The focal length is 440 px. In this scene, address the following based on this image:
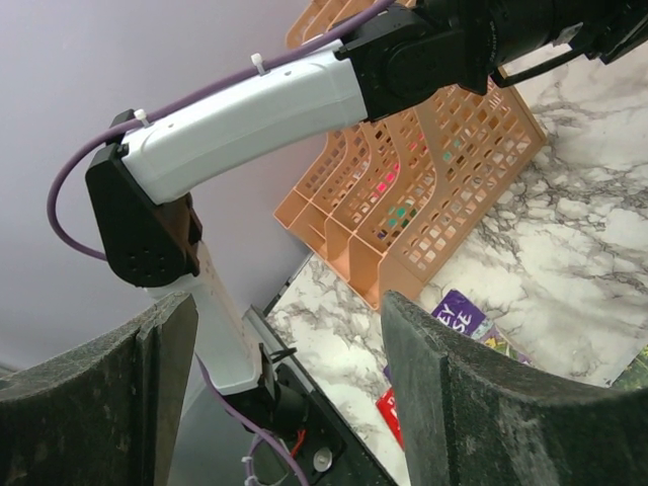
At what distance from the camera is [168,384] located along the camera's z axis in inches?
4.55

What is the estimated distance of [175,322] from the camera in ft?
0.398

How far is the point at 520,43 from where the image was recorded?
0.305m

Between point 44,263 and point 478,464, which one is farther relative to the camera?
point 44,263

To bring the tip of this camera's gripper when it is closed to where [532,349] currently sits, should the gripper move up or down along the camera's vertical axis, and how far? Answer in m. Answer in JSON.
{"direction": "down", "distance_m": 0.090}

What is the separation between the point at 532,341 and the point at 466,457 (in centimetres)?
44.0

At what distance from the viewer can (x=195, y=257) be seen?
1.294 feet

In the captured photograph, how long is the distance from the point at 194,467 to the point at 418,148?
2.053ft

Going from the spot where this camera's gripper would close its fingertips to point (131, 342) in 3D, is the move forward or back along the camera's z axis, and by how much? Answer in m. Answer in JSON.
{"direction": "back", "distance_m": 0.053}

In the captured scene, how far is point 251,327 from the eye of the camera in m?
0.835

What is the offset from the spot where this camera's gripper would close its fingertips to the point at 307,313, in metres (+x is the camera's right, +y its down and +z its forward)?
(-0.016, 0.099, 0.591)

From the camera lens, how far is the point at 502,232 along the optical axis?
56.0 cm

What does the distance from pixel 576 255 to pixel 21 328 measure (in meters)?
0.792

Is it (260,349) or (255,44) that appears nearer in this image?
(260,349)

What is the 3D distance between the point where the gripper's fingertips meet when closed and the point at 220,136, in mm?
207

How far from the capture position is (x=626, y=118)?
53.0 cm

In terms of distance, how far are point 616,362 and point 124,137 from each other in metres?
0.465

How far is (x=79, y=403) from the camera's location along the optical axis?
0.070m

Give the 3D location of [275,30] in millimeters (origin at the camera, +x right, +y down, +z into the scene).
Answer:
(-81, -355, 730)

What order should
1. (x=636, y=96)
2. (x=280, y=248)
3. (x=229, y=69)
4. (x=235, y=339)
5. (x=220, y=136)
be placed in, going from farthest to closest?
(x=280, y=248)
(x=229, y=69)
(x=636, y=96)
(x=235, y=339)
(x=220, y=136)

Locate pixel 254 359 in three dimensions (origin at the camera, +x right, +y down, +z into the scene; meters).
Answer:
(-0.082, 0.137, 0.510)

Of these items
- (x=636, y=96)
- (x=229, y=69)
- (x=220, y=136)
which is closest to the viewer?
(x=220, y=136)

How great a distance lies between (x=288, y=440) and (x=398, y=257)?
0.292 metres

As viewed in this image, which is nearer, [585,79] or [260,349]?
[260,349]

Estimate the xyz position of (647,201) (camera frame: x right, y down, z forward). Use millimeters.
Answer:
(329, -42, 460)

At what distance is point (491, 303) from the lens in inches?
20.40

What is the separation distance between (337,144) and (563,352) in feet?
1.663
